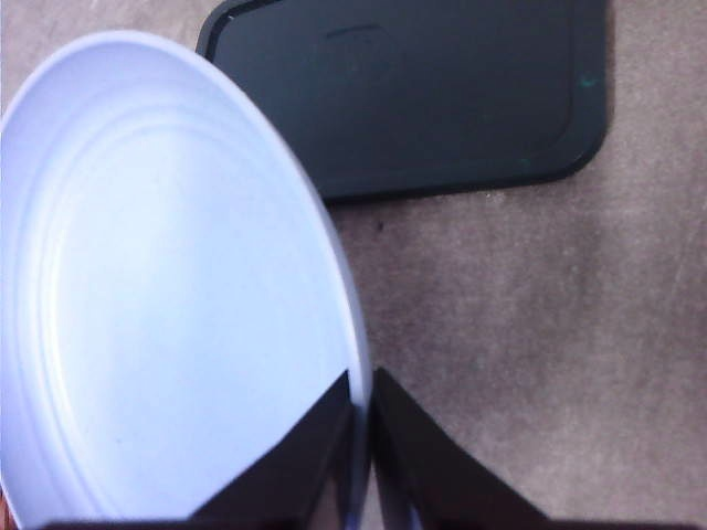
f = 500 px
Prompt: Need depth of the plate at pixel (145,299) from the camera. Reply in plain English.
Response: The plate at pixel (145,299) appears at a camera distance of 18.3 centimeters.

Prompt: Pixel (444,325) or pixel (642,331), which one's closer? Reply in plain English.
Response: Of pixel (642,331) and pixel (444,325), the lower depth value goes to pixel (642,331).

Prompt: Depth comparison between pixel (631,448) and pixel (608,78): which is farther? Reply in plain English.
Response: From the camera's viewpoint, the farther of pixel (631,448) and pixel (608,78) is pixel (608,78).

